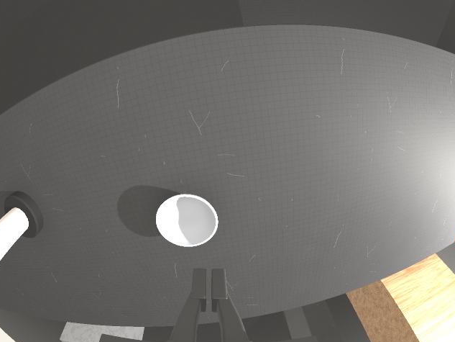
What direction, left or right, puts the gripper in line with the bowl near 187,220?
left

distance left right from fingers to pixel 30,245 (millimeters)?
left by 373

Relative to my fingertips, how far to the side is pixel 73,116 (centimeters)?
left by 18.3

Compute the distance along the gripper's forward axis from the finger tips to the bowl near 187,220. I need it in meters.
0.165

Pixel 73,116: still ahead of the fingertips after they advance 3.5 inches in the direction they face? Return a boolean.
True

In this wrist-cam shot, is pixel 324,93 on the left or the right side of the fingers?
right

